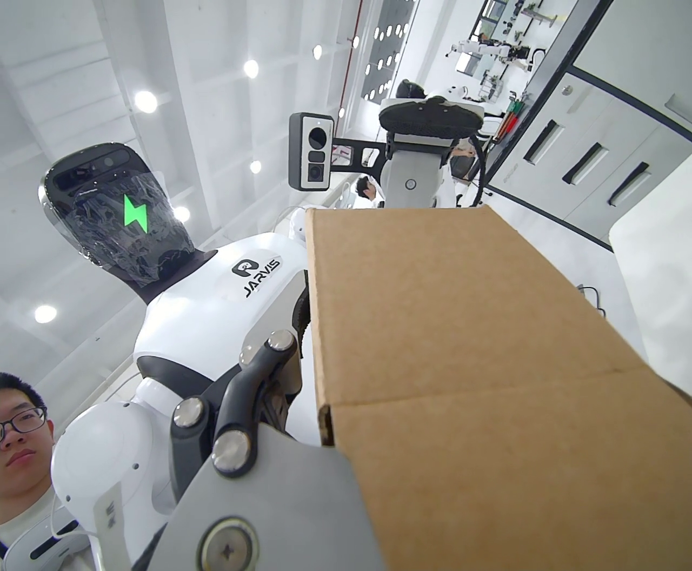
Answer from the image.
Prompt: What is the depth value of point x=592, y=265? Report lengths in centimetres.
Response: Roughly 146.3 cm.

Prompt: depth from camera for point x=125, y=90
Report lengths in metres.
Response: Roughly 3.230 m.

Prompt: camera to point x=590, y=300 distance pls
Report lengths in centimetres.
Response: Roughly 135.2 cm.

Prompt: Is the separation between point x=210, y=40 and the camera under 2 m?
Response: No.

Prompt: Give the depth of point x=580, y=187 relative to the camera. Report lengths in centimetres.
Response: Roughly 74.7 cm.

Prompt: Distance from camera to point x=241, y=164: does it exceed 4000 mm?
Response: Yes.

